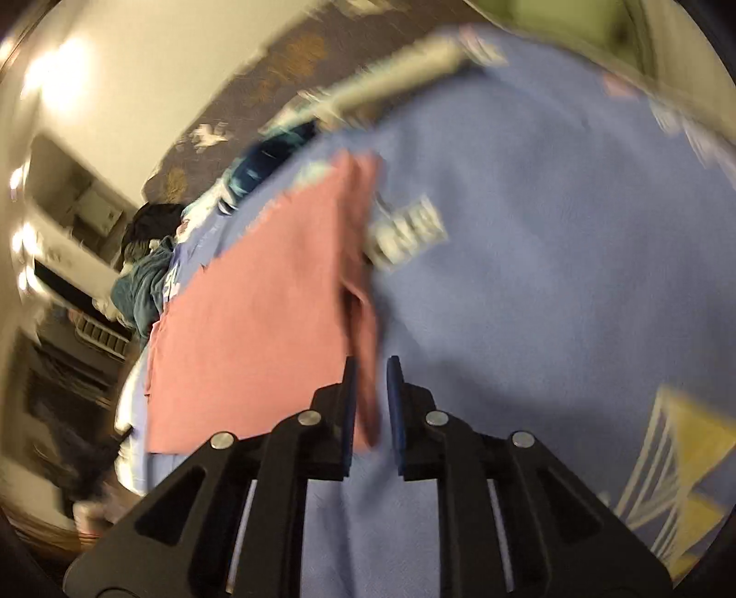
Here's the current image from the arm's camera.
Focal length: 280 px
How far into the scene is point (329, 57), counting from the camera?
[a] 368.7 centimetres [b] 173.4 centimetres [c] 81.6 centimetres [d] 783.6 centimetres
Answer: [c] 81.6 centimetres
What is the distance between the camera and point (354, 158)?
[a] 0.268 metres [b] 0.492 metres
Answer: [a] 0.268 metres
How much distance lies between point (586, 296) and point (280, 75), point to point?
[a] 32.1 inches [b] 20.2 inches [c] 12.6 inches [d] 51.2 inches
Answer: [d] 51.2 inches
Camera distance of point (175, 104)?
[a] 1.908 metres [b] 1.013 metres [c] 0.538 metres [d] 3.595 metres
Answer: [b] 1.013 metres
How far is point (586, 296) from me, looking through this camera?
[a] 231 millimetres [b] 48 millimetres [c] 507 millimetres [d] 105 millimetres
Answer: [d] 105 millimetres
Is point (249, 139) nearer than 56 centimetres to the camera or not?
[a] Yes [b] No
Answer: [b] No
